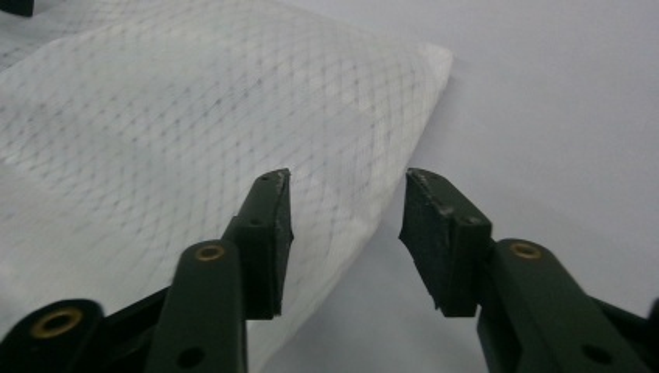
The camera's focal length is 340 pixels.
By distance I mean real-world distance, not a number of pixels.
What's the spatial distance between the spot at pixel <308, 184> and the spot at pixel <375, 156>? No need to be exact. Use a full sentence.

The spot at pixel <375, 156> lies at a distance from the spot at pixel <308, 184> of about 31 mm.

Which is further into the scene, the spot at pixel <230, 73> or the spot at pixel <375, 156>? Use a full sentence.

Comparing the spot at pixel <230, 73> with the spot at pixel <375, 156>, the object at greater depth is the spot at pixel <230, 73>.

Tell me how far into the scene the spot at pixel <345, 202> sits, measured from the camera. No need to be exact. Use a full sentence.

Judging by eye, the spot at pixel <345, 202> is 136 mm from the camera.

